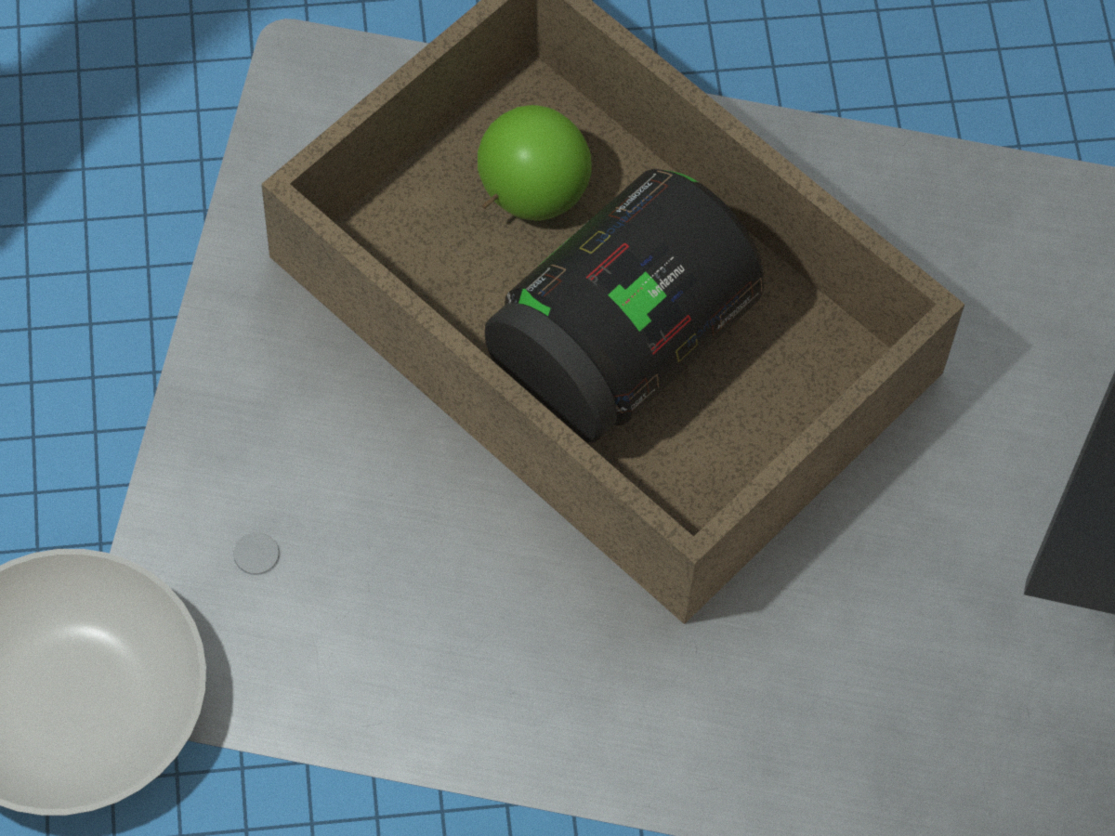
Compute the depth of the bowl at (91, 680) in camera coordinates. 147 centimetres.
Estimate how far from the lens the jar at (627, 302) is. 148 centimetres.
If I'm looking through this camera, how far away is pixel (232, 607)? 150 centimetres.
Estimate how far from the lens pixel (323, 627) is. 150 centimetres.
What is the distance between the camera and the coin at (255, 554)? 151 centimetres.
At what distance from the camera does pixel (673, 173) appear? 152 centimetres.
depth of pixel (530, 397) 147 centimetres.
